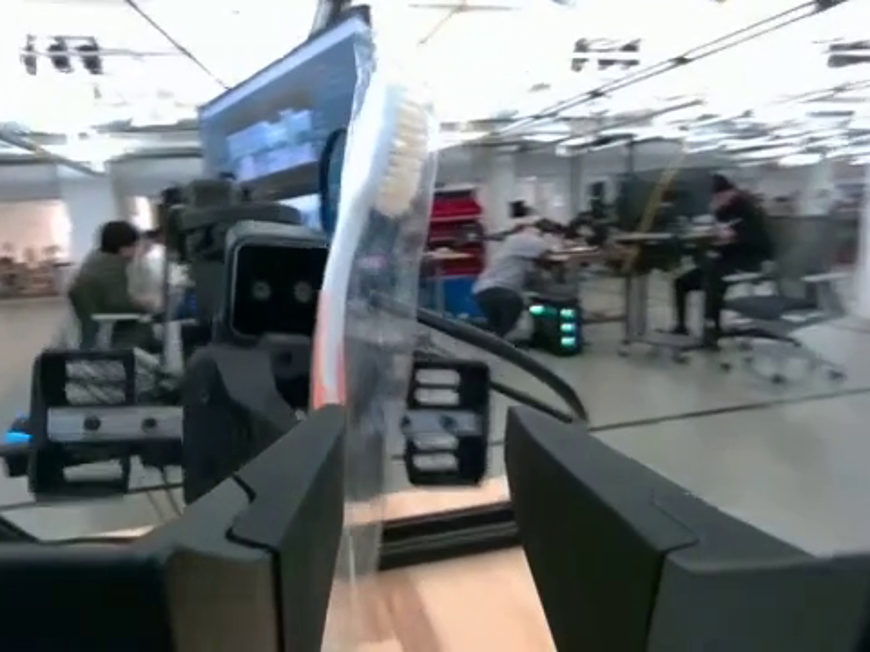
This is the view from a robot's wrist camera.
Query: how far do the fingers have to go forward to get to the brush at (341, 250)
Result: approx. 35 mm
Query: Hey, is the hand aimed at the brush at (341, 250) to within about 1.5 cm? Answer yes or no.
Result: no
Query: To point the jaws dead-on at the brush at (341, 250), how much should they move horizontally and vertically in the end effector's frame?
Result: left: 17 mm, then up: 25 mm
